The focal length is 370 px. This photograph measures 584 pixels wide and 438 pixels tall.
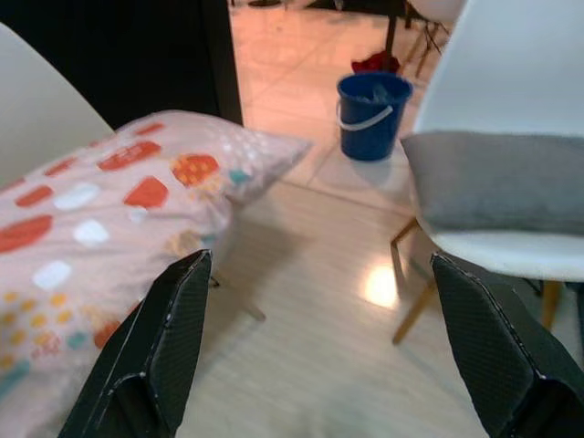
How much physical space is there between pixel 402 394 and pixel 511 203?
1.677ft

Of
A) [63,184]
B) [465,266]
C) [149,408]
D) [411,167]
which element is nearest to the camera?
[149,408]

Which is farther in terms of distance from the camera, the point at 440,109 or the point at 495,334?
the point at 440,109

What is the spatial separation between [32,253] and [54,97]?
40.4 centimetres

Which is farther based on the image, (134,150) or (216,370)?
(216,370)

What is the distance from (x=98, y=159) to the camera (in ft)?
1.90

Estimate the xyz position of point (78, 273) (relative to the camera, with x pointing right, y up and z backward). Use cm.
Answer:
(-26.0, -7.3, -45.0)

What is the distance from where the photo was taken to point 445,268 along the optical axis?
10.5cm

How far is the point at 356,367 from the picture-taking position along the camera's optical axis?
896 mm

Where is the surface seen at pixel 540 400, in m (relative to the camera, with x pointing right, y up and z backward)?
(0.047, -0.035, -0.069)

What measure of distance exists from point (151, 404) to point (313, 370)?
0.90 metres

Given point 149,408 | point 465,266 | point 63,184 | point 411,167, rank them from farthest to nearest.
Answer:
point 411,167, point 63,184, point 465,266, point 149,408

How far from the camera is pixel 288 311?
1013 mm

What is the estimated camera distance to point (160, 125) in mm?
646

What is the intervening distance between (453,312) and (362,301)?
0.97 metres

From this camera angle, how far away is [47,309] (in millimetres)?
420

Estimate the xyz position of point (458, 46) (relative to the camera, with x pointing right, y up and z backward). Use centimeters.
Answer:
(35.0, 34.8, -77.2)

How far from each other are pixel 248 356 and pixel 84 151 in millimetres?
602

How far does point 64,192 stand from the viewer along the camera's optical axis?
1.729ft

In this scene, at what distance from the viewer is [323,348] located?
36.74 inches

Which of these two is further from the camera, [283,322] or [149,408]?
[283,322]

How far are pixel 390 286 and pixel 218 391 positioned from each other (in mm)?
542

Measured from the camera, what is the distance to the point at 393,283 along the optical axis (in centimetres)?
108.0
